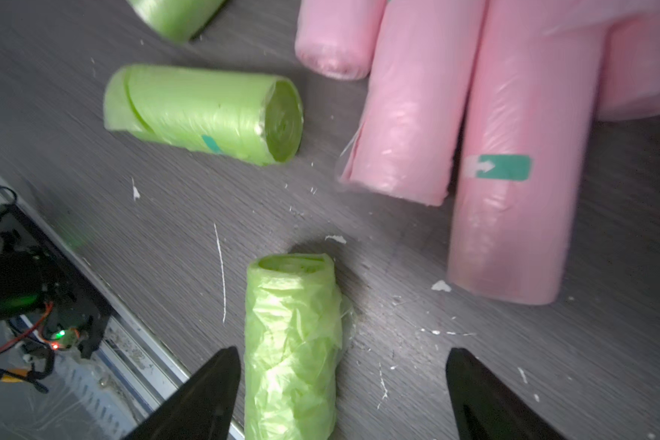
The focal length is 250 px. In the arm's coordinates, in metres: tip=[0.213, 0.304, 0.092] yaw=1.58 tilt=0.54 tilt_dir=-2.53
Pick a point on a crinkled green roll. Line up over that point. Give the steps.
Crinkled green roll: pixel (290, 340)
Where the gripper would land: (387, 294)
Error right in the image: about -0.046 m
Error up in the image: about -0.016 m
Image right, in the arm's axes = (cos(yaw), sin(yaw)) = (cos(1.58), sin(1.58)) = (-0.009, 1.000)
Image up, in the arm's axes = (-sin(yaw), cos(yaw)) = (-1.000, -0.009)
Move = error right * image right + error up * image up = -0.046 * (-0.009, 1.000) + (-0.016) * (-1.000, -0.009) = (0.016, -0.046) m
Target = tip + move = (0.213, 0.304) + (0.016, -0.046) = (0.229, 0.258) m
Length of the move = sqrt(0.016^2 + (-0.046)^2) = 0.049 m
Lined up before moving (within 0.02 m)? 0.049 >= 0.02, so no
